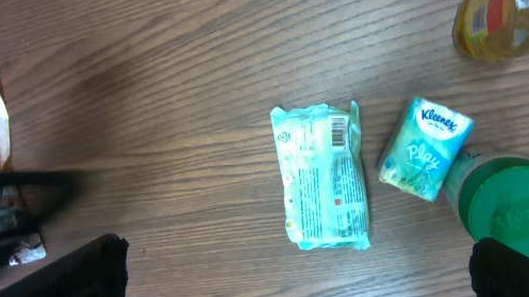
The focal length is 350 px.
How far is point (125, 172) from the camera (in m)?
0.352
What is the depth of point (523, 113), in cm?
28.2
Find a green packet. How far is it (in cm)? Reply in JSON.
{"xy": [317, 130], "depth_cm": 29.2}
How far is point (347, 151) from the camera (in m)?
0.288
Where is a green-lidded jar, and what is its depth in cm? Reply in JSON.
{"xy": [514, 202], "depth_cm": 21.4}
